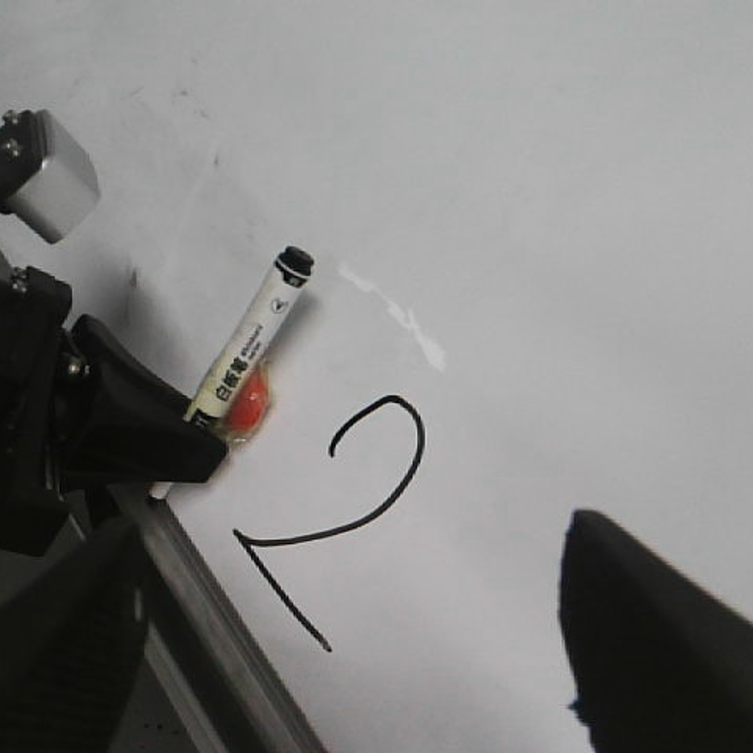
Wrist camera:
In a selfie-style mirrored version of this photo, is the whiteboard at pixel (574, 215) on the left side?
Answer:
yes
Turning the photo upside down by flipping it top to bottom, on which side would the whiteboard at pixel (574, 215) appear, left or right?
Answer:
right
